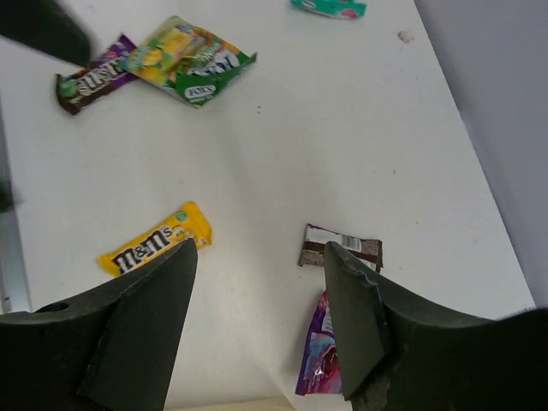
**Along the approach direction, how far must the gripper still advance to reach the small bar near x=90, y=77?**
Estimated 0.336 metres.

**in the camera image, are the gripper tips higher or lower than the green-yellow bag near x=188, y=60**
In the camera image, the gripper tips appear lower than the green-yellow bag near x=188, y=60.

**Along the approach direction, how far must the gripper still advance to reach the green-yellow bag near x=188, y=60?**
Estimated 0.365 metres.

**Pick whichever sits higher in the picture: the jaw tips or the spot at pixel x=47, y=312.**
The jaw tips are higher in the picture.

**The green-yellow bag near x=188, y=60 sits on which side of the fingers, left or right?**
Should be left.

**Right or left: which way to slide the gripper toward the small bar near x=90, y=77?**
Looks like left.

